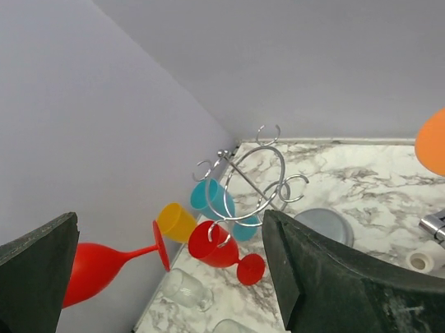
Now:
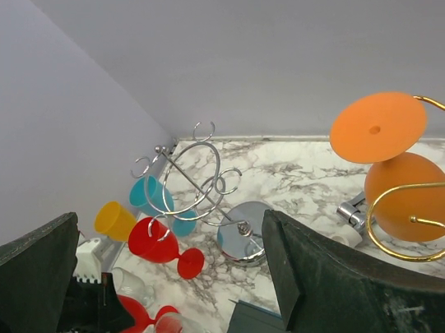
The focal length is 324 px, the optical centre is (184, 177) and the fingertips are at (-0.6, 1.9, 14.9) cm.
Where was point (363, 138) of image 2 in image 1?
out of view
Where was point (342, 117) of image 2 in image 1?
[431, 123]
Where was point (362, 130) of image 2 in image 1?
out of view
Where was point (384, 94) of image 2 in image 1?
out of view
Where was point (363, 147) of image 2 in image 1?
out of view
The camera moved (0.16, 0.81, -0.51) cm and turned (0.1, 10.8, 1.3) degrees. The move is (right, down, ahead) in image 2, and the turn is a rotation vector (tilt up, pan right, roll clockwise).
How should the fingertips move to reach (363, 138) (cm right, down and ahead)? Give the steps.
In image 1: out of view, so can't triangulate
Depth ≈ 28.1 cm
Right of the camera ≈ 15.8 cm
Down from the camera ≈ -3.4 cm
Offset = (right, down, depth) − fingertips = (15.8, -3.4, 28.1) − (-0.6, 1.9, 14.9) = (16.4, -5.3, 13.2) cm
Is that point where the fingertips would close? no
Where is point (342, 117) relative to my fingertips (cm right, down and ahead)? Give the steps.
In image 1: (431, 123)
Lens distortion: small
Without the rotation = (431, 123) rotated by (-0.1, -10.8, -1.3) degrees = (345, 125)
Parallax in y = 125 − 117 = 8 px, too small to triangulate
Depth ≈ 30.4 cm
Right of the camera ≈ 15.0 cm
Down from the camera ≈ -5.7 cm
Offset = (right, down, depth) − fingertips = (15.0, -5.7, 30.4) − (-0.6, 1.9, 14.9) = (15.6, -7.6, 15.5) cm
Is that point where the fingertips would close? no
